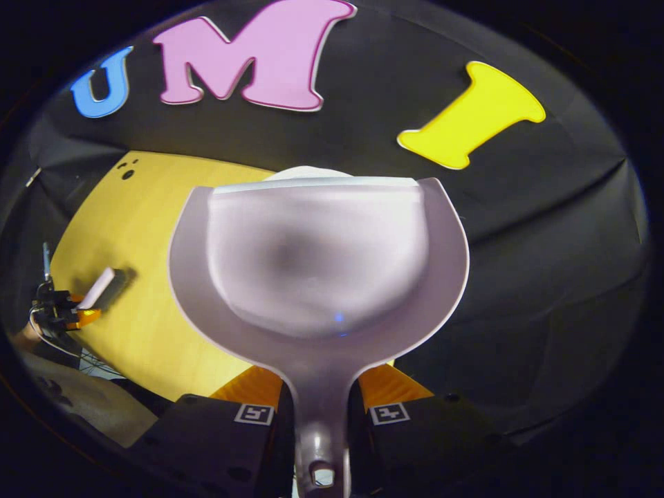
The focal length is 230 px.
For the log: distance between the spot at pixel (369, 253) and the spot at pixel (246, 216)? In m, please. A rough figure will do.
Best guess: 0.11 m.

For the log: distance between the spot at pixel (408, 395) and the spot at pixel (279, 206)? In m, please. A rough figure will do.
Best guess: 0.17 m.

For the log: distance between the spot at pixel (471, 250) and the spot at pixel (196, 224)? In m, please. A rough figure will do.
Best guess: 0.76 m.

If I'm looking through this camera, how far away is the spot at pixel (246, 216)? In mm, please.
173 mm from the camera.

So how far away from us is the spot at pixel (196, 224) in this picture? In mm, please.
Approximately 158 mm.

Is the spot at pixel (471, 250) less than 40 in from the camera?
yes

